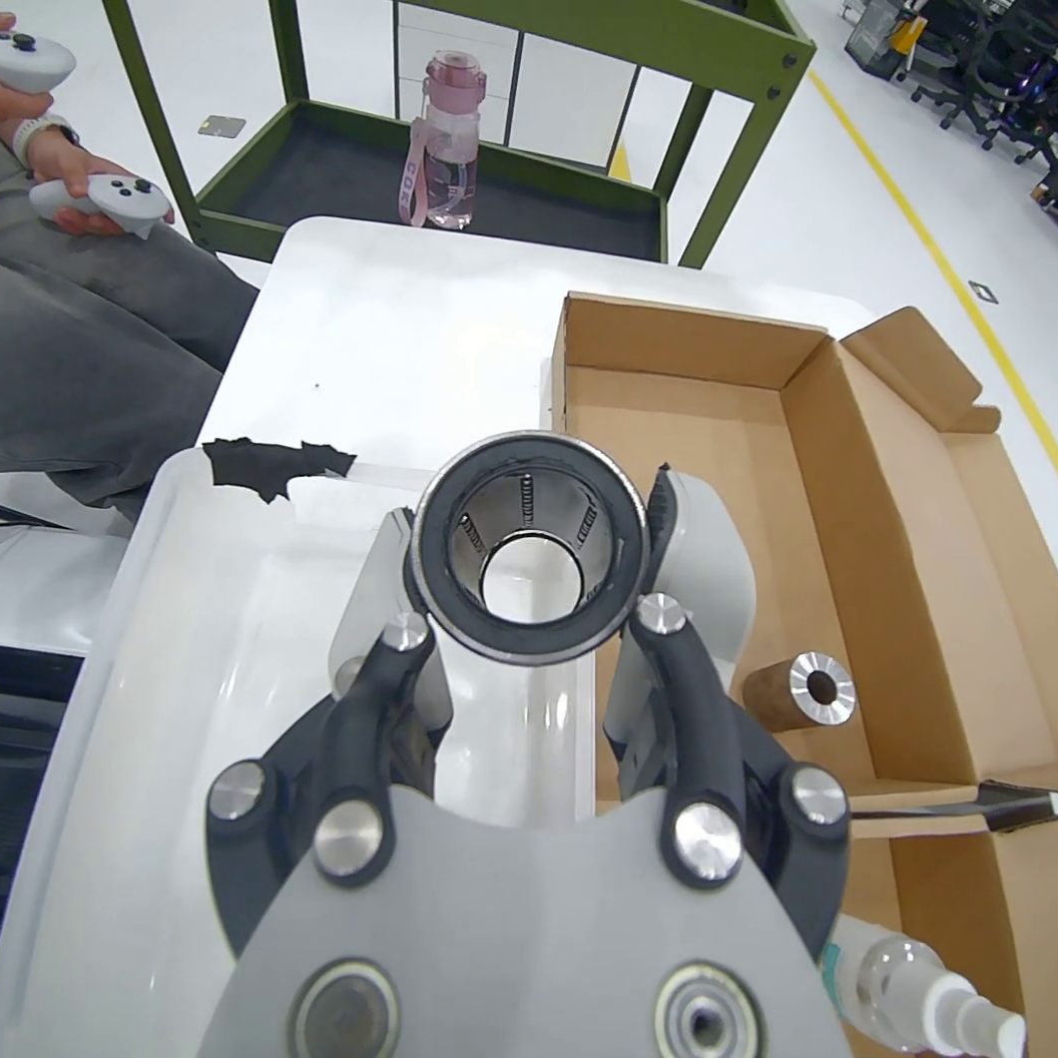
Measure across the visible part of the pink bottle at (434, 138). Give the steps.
Actual size: about 10.0 cm
Endpoints: (410, 136), (478, 143)
Apparent size = sqrt((478 - 410)^2 + (143 - 136)^2) = 68 px
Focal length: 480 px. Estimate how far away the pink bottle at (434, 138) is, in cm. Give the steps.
Distance = focal length * actual size / apparent size = 480 * 10.0 / 68 = 70.6 cm
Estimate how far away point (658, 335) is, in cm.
36.9
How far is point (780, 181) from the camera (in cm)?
188.7
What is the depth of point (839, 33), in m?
3.356
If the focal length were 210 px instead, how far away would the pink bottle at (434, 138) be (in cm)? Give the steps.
Distance = focal length * actual size / apparent size = 210 * 10.0 / 68 = 30.9 cm
